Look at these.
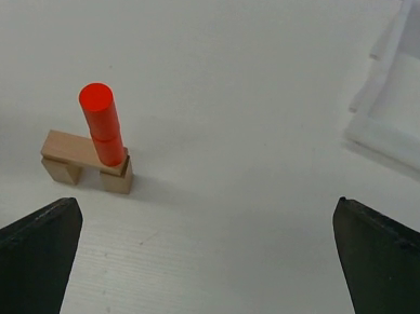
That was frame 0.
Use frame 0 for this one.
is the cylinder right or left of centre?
left

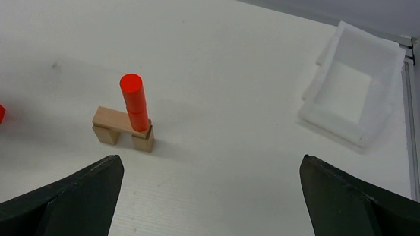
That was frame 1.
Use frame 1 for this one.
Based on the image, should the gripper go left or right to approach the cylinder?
left

